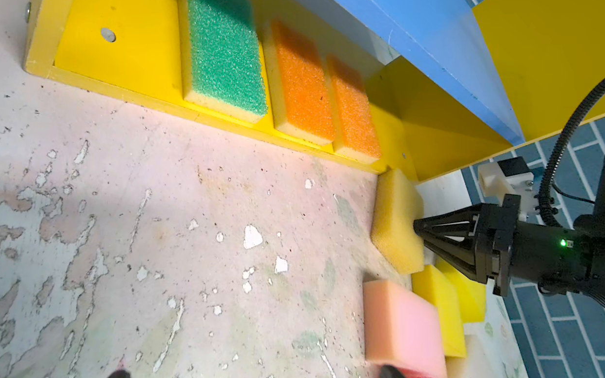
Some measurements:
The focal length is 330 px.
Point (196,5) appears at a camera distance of 245 millimetres.
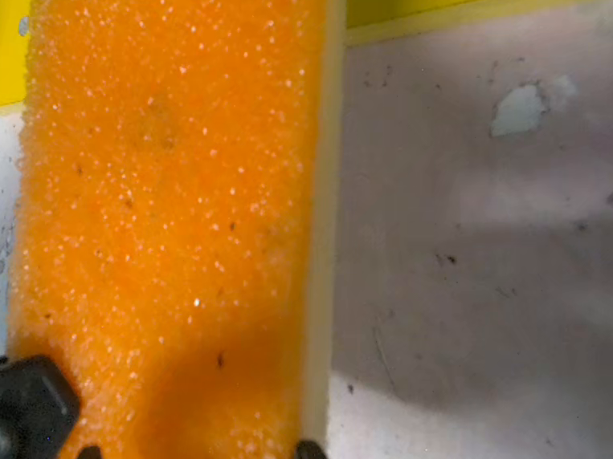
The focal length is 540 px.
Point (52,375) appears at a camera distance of 100 millimetres.
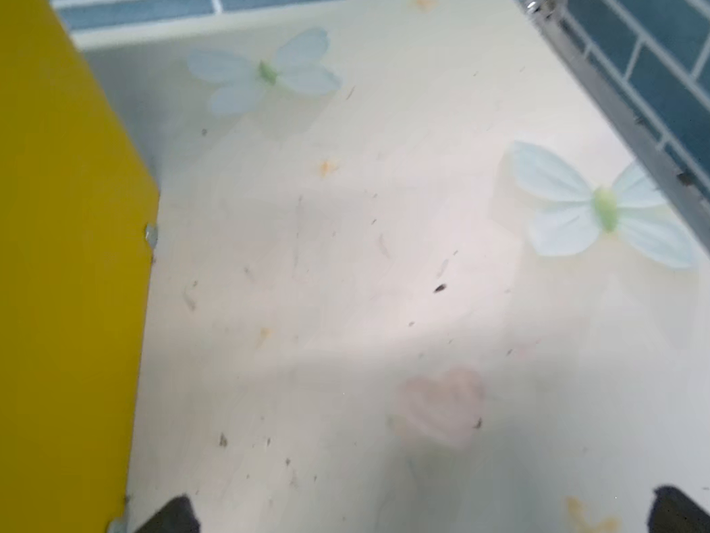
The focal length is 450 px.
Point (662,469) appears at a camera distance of 165 millimetres.
